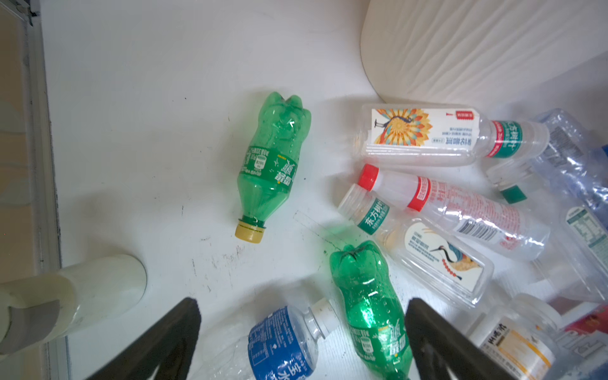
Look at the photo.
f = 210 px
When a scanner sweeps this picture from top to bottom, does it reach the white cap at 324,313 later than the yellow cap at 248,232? yes
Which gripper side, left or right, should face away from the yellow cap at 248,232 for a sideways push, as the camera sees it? right
